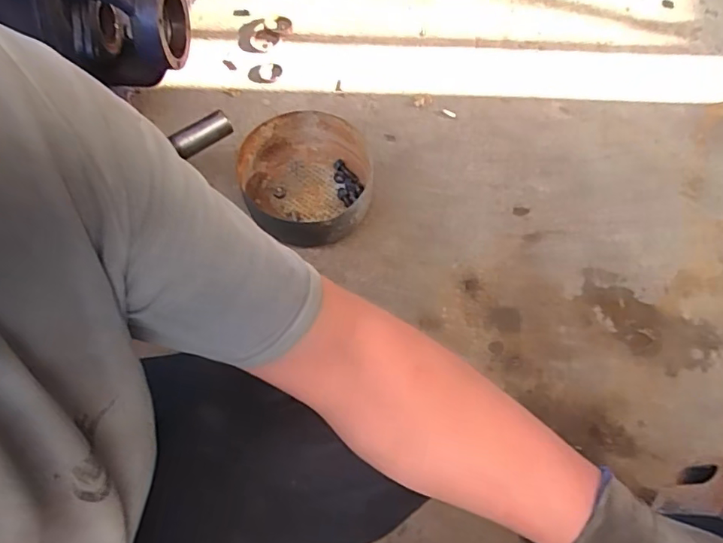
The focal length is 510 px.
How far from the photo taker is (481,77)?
122.7cm

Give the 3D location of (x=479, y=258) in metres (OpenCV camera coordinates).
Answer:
(0.232, -0.026, 0.997)

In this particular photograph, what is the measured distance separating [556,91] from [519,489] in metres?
1.117

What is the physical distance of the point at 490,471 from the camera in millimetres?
341

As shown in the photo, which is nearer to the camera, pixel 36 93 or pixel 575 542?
pixel 36 93

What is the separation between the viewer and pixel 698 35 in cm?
127.8

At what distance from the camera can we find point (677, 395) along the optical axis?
2.937ft

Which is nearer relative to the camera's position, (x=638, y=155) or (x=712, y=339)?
(x=712, y=339)

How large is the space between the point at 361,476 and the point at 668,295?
81.3 cm

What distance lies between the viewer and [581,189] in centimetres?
107.5

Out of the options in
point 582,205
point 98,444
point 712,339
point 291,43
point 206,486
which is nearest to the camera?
point 98,444

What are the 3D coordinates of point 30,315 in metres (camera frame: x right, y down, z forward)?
(-0.153, 0.020, 0.236)

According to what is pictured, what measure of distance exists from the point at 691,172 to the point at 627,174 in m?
0.142

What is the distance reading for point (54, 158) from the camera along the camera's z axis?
226mm

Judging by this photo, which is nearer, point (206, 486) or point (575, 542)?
point (575, 542)

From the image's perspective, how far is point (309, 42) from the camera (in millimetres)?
1215

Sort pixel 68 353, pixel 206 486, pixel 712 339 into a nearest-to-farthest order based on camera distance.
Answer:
pixel 68 353, pixel 206 486, pixel 712 339

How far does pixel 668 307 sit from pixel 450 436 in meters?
0.802

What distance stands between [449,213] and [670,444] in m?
0.565

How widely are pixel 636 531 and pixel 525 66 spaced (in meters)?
1.132

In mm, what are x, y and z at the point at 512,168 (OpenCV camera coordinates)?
(322, -218, 1084)

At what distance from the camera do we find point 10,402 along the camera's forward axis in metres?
0.244

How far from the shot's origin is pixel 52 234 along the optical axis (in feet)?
0.739
